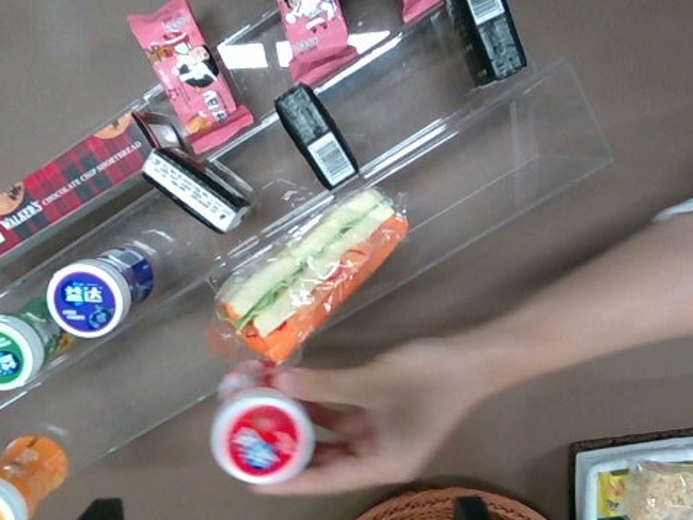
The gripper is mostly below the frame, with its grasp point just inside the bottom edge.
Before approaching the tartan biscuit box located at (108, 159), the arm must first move 6 inches left and 5 inches up.
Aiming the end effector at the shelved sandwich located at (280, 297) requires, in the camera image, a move up.
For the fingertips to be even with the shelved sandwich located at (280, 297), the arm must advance 7 inches.
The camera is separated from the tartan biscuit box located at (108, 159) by 17 inches.
